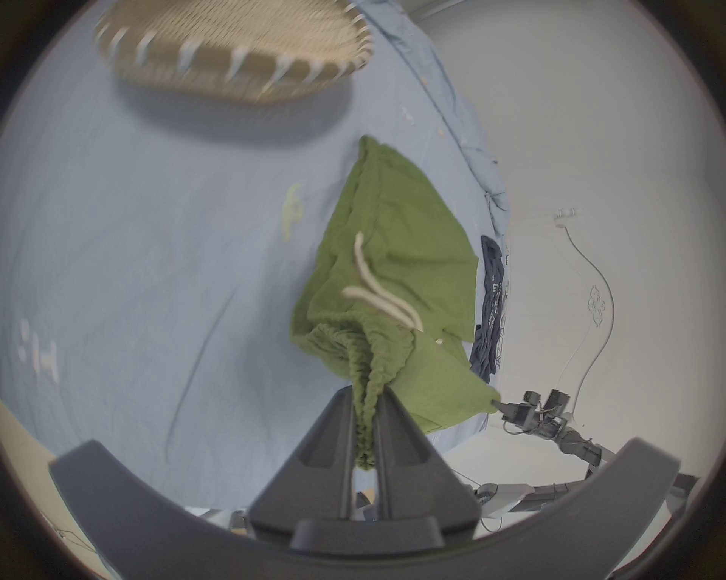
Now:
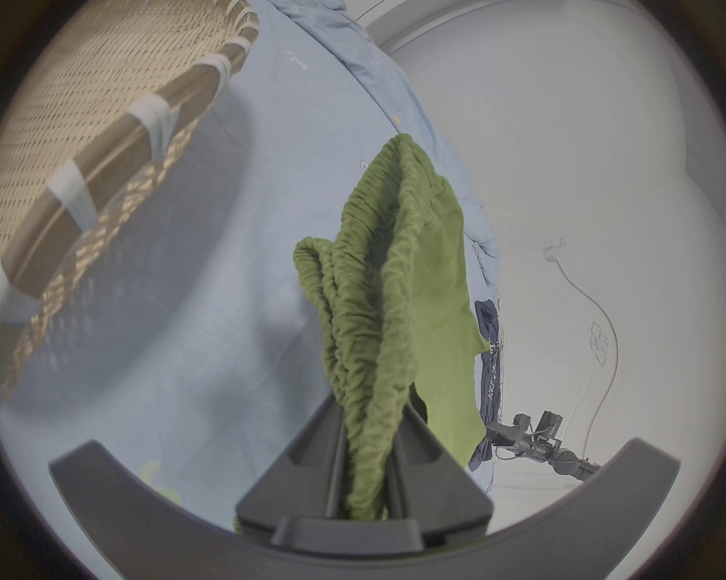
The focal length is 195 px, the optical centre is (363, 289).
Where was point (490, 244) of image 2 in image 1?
[501, 197]
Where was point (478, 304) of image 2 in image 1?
[483, 238]
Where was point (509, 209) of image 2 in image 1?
[527, 176]
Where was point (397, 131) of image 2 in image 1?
[424, 89]
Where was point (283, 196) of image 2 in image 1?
[364, 109]
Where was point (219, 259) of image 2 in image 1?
[342, 123]
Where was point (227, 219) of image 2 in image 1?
[344, 109]
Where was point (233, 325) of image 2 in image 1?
[347, 149]
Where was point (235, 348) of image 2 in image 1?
[347, 158]
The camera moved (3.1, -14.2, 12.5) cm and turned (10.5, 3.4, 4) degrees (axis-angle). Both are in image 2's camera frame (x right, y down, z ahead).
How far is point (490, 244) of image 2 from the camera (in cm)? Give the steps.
Match in image 1: (501, 197)
Lens distortion: too large to triangulate
Depth by eye ~ 76.1 cm
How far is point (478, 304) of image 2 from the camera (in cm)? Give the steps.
Match in image 1: (483, 238)
Lens distortion: too large to triangulate
Depth by eye ~ 54.7 cm
